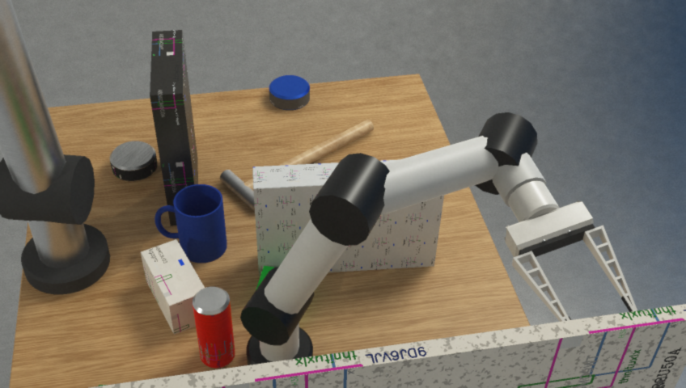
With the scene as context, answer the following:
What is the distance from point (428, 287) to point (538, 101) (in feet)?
5.568

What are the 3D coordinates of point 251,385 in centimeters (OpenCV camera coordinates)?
(-8.7, 18.3, 81.4)

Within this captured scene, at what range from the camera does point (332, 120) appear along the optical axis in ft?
5.743

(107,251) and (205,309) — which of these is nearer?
(205,309)

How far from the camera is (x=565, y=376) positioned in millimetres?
908

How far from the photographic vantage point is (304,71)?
3063 mm

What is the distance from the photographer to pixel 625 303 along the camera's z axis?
99.4cm

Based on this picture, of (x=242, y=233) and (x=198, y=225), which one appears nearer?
(x=198, y=225)

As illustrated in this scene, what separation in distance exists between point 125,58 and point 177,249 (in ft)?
6.188

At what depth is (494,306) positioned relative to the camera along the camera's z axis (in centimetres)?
139.7

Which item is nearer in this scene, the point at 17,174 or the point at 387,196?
the point at 387,196

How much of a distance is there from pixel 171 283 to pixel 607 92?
2.125 m

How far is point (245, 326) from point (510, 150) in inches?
17.51

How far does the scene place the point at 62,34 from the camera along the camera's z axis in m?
3.205

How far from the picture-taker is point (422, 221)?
1382 mm

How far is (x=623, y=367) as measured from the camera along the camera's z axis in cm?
91.7

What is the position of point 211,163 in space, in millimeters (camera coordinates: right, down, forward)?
(-252, -58, 1643)

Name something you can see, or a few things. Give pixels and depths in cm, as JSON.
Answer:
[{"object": "box", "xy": [172, 283], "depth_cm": 132.5}]
